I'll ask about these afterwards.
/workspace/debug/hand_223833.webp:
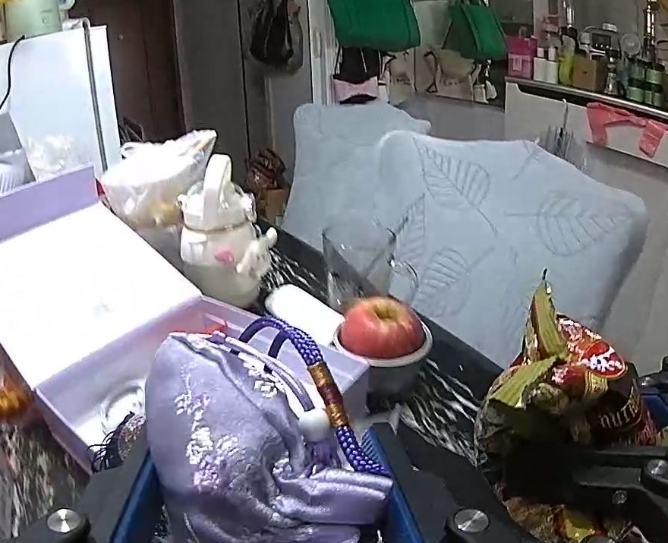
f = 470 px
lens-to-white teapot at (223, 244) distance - 53 centimetres.
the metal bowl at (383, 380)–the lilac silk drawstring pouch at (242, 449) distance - 36 centimetres.
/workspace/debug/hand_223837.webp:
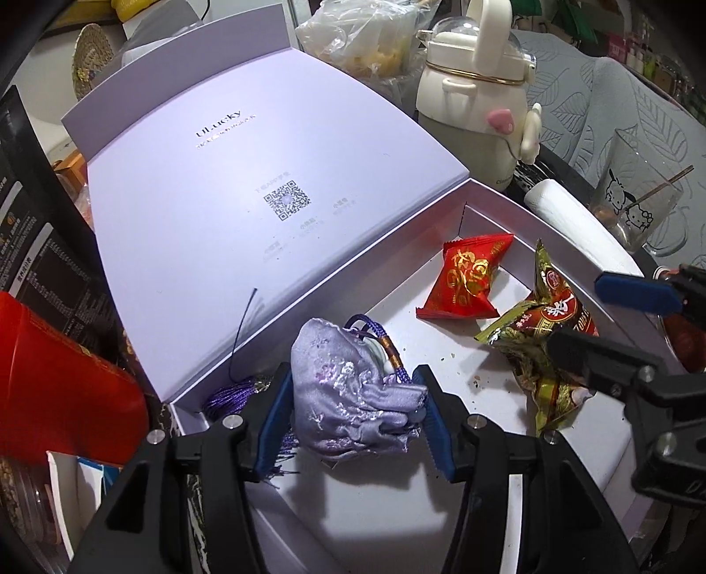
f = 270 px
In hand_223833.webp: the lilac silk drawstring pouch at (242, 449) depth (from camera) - 8 centimetres.
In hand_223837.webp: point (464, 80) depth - 13 centimetres.
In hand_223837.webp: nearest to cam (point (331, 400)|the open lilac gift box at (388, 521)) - Point (331, 400).
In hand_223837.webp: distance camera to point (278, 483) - 12 centimetres.
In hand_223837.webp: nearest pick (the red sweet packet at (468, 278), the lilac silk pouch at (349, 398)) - The lilac silk pouch.
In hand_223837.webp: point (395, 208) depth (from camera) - 14 centimetres.
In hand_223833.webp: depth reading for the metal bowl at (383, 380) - 43 centimetres.
